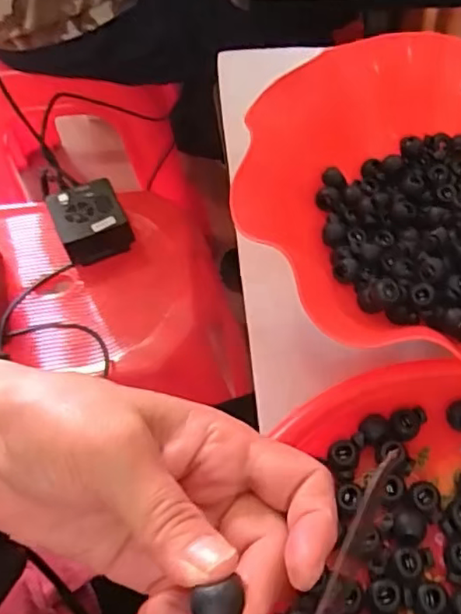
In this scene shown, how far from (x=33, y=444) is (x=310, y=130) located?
0.241 metres

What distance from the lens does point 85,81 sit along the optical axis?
920 millimetres

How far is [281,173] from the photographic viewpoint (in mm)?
351

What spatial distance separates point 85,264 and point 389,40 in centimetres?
46.2

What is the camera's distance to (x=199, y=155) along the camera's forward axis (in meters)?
1.152

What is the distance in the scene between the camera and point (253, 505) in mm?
220

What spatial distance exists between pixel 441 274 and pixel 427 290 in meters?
0.014

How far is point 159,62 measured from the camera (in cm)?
86.1

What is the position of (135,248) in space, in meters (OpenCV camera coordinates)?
(-0.104, -0.072, 0.733)

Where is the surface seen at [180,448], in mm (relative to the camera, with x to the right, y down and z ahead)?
(-15, 51, 223)

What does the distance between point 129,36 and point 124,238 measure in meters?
0.294

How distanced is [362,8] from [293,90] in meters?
0.251

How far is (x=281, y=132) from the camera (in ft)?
1.150

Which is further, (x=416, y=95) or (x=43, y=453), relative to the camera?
(x=416, y=95)

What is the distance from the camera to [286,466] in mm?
218

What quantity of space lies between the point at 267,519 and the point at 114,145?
4.696 feet

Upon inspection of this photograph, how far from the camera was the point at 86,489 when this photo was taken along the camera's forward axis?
21.1cm

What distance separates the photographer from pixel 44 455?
0.701 feet

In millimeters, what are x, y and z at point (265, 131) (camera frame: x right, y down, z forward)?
(23, -104, 344)
